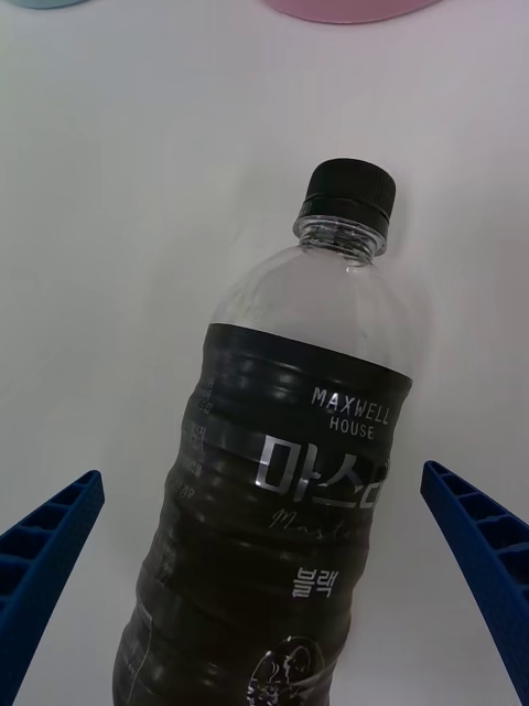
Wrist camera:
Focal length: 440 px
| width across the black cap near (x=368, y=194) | 20 millimetres. |
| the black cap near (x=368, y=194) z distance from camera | 139 millimetres. |
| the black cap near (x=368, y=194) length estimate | 28 millimetres. |
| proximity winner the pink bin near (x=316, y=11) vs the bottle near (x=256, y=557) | The bottle. |
